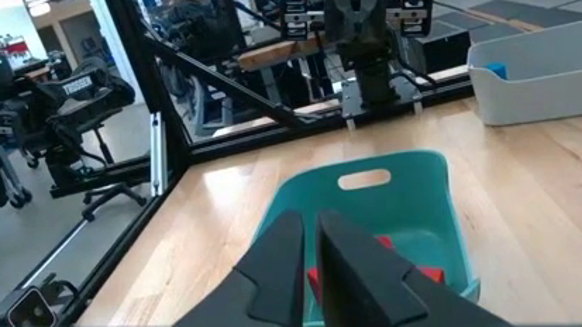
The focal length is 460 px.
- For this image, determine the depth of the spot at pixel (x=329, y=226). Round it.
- From the look of it, the spot at pixel (x=329, y=226) is 9 cm from the camera.
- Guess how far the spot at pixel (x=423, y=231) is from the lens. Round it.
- In camera coordinates, the spot at pixel (x=423, y=231) has a depth of 39 cm.
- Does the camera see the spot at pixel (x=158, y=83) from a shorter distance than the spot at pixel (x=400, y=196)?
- No.
